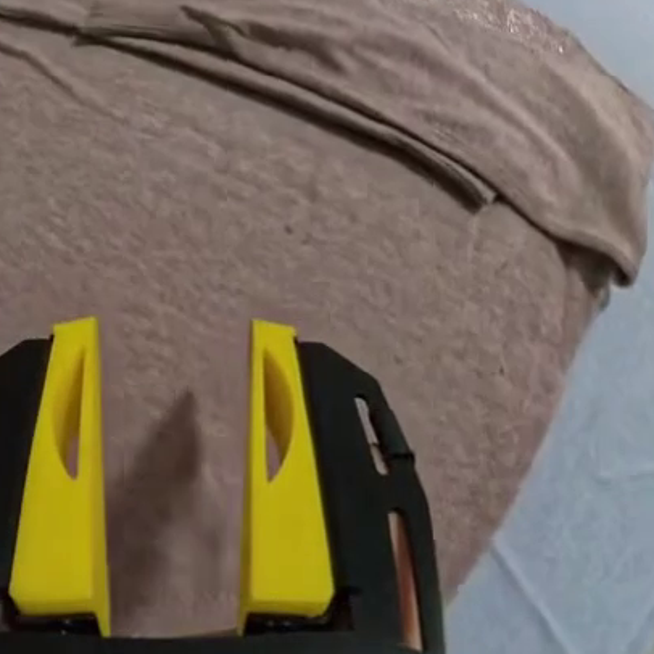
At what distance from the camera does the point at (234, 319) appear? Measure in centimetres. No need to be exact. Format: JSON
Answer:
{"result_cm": 20}
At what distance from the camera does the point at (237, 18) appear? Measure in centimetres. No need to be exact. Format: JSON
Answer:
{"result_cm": 25}
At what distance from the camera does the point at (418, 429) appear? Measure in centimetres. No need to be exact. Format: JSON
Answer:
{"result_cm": 20}
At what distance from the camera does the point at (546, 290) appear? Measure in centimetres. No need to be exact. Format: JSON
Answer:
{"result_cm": 24}
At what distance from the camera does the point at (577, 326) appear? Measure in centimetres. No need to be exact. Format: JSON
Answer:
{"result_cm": 24}
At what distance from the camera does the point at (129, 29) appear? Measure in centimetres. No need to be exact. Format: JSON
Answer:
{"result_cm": 24}
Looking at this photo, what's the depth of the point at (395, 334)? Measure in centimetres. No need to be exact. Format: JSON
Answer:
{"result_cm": 21}
